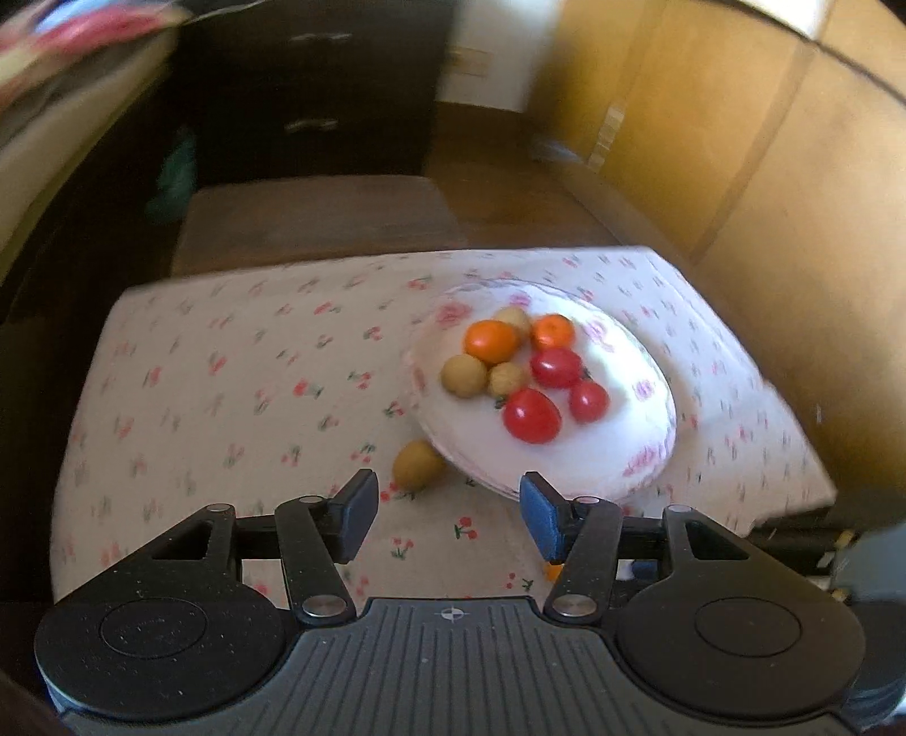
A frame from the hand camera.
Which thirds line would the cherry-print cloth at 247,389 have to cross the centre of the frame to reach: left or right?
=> Right.
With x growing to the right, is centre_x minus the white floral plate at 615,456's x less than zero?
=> Yes.
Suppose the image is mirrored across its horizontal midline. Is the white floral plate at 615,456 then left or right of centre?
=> Right.
